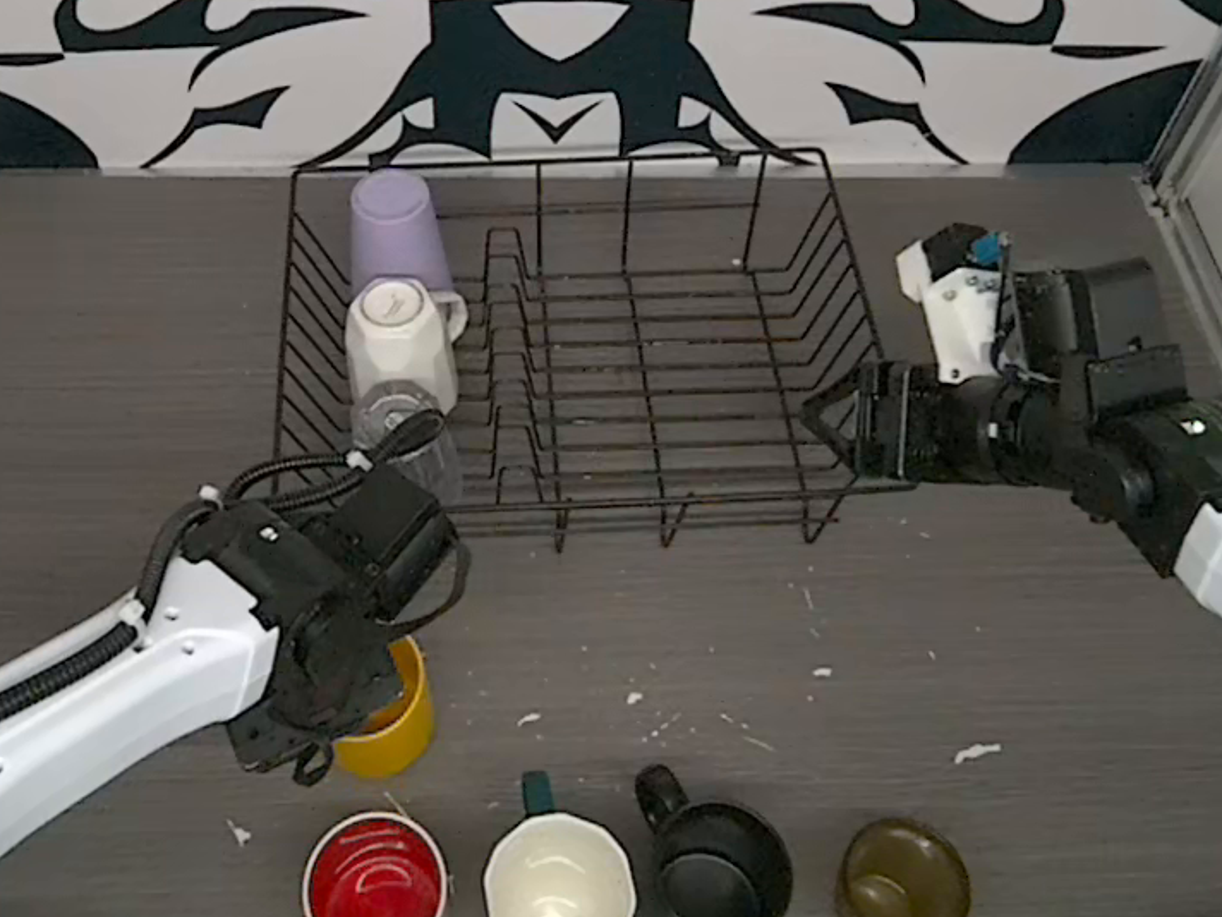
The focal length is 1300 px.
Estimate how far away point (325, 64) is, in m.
1.186
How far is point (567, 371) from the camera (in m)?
1.067
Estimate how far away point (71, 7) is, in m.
1.137
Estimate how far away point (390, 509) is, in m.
0.680
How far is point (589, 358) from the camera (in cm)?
107.9
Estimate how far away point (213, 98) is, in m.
1.215
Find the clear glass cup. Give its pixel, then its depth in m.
(378, 407), 0.939 m
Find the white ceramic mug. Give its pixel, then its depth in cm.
(393, 327), 95.1 cm
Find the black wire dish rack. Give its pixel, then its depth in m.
(649, 344), 1.080 m
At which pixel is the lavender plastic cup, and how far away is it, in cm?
(395, 215), 99.5 cm
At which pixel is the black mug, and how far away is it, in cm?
(723, 871), 83.0 cm
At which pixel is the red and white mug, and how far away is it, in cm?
(373, 881), 81.5 cm
